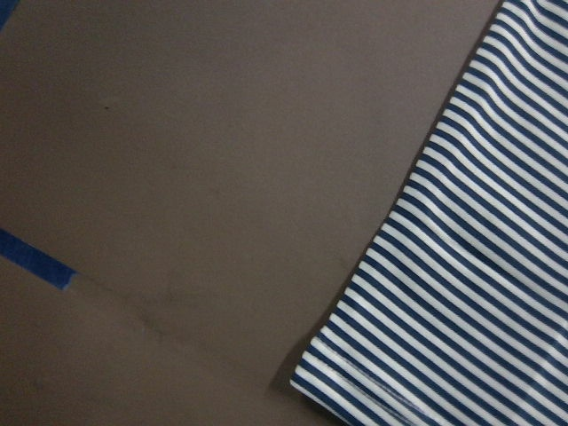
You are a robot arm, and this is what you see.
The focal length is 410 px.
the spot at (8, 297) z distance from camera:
6.9 inches.
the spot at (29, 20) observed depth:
7.4 inches.
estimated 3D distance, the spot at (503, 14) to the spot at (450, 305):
5.2 inches.
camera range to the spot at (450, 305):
6.9 inches.
